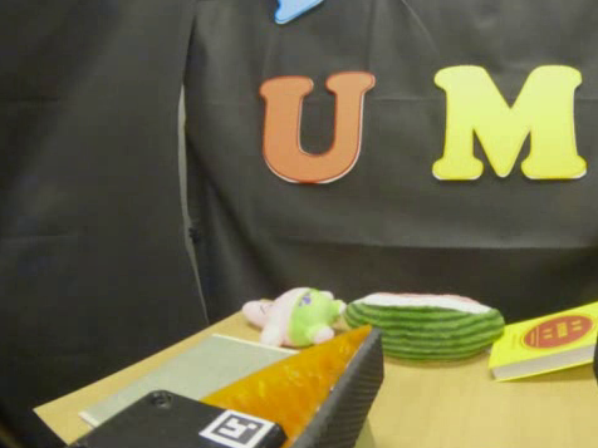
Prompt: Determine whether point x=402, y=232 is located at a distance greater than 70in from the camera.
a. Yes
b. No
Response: b.

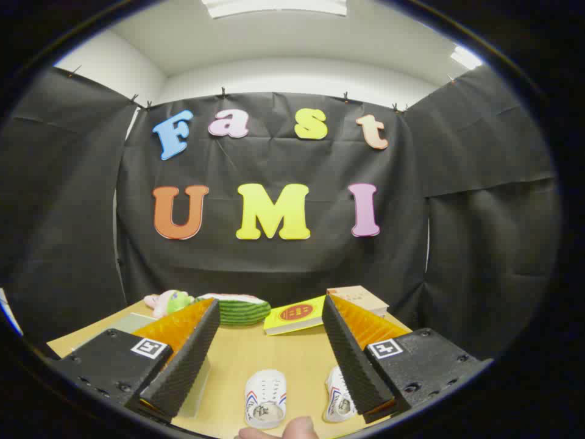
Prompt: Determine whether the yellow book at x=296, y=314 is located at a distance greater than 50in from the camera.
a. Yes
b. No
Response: b.

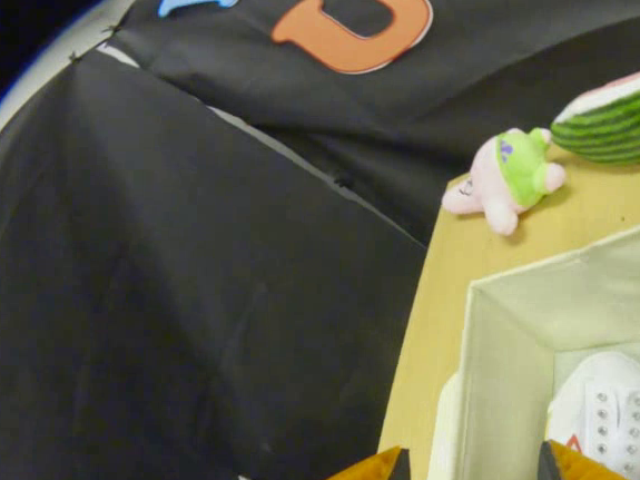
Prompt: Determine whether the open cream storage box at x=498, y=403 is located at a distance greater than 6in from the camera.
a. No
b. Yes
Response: b.

